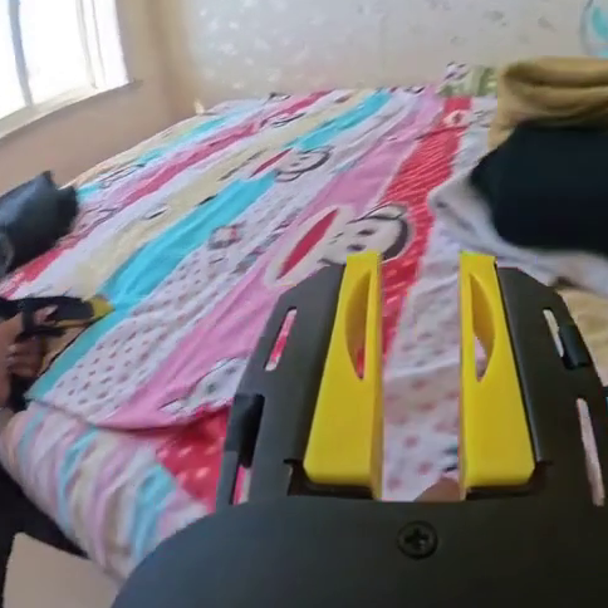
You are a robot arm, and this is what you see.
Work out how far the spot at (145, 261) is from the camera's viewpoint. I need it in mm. Around 551 mm.
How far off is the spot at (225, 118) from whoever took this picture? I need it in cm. Around 148.0 cm.
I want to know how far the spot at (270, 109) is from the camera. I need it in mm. Looks like 1416 mm.
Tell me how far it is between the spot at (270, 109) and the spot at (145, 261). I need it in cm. They're about 115.7 cm apart.
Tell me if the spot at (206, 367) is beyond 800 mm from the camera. No
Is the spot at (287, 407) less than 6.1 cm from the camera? No
